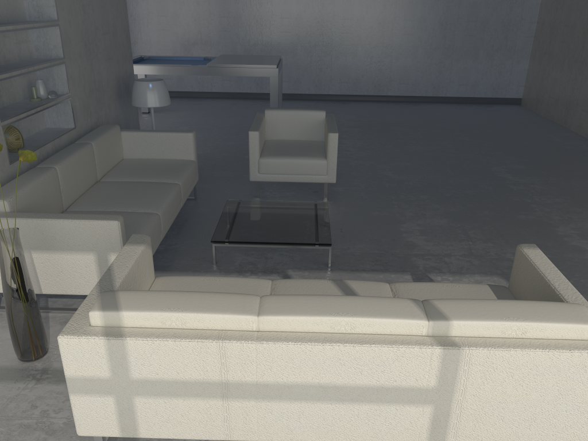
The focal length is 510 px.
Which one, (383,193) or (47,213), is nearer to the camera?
(47,213)

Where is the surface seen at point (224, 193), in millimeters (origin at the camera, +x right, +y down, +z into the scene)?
(-626, -245, 4572)

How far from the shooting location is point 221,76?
8641 mm

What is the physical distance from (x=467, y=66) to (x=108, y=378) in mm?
8213

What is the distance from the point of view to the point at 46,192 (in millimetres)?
2965

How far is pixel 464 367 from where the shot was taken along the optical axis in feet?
5.49

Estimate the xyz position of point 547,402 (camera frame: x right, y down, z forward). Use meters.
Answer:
(0.86, 0.61, 1.72)

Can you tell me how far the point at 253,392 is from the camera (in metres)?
1.74

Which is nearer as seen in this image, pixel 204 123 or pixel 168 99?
pixel 168 99

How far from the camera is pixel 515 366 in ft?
5.46

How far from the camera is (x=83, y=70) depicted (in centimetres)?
398

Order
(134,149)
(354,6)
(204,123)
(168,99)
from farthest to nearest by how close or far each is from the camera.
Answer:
(354,6)
(204,123)
(168,99)
(134,149)

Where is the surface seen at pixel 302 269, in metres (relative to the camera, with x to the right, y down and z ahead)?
(0.06, 0.32, 3.32)

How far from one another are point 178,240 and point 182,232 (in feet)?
0.48

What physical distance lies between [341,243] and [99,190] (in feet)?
5.68

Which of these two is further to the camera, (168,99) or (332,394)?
(168,99)

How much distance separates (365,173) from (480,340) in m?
3.58

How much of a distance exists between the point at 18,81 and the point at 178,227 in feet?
4.83

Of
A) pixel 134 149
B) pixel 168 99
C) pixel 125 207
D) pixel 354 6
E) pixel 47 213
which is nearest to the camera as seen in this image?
pixel 47 213

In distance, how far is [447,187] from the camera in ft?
15.8

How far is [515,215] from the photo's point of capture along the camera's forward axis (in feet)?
13.8

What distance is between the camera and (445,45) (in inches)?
329

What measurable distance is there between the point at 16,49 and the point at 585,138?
21.4 ft
